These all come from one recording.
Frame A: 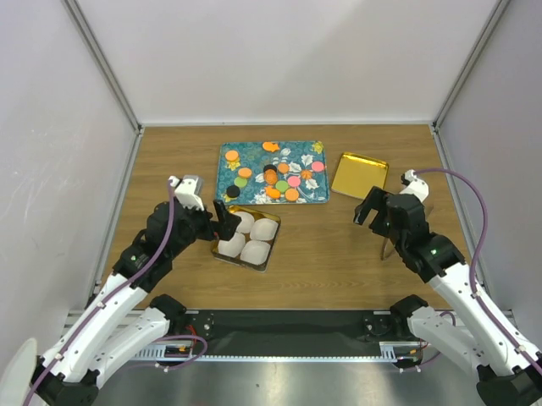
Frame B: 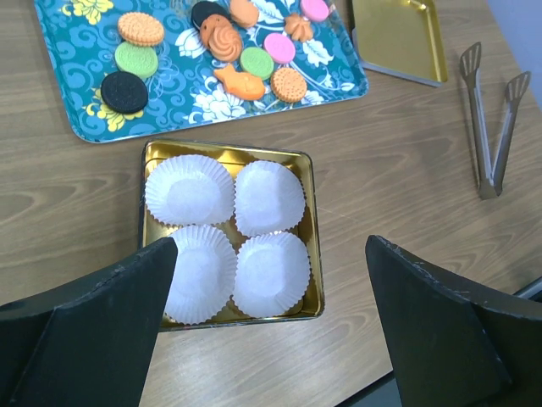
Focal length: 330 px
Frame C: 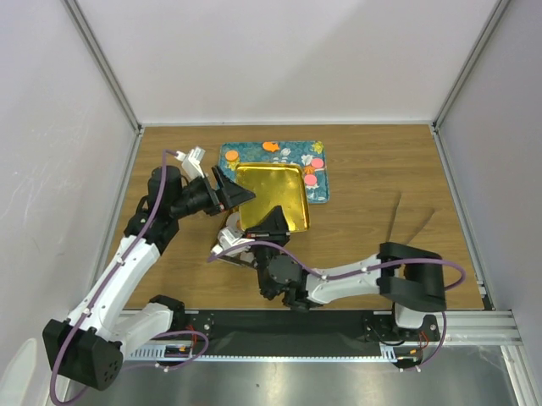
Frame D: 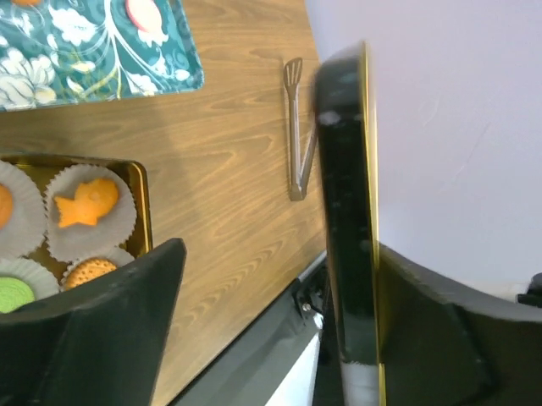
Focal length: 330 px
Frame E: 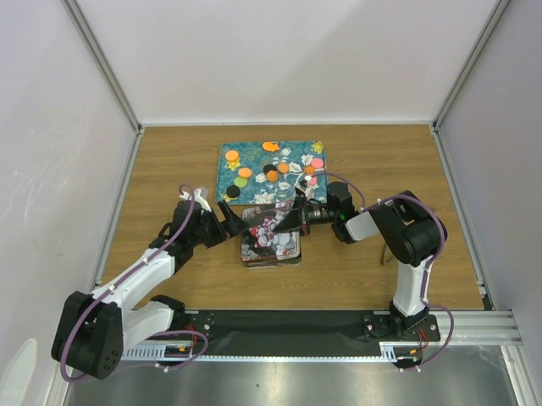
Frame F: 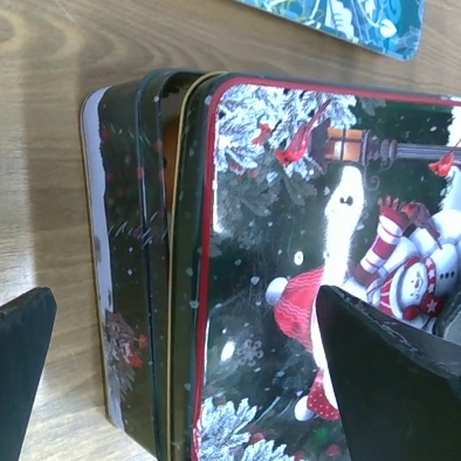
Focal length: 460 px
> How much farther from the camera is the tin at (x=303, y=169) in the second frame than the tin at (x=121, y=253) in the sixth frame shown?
17.2cm.
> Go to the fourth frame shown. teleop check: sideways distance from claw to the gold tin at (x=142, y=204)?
Left: 12.8cm.
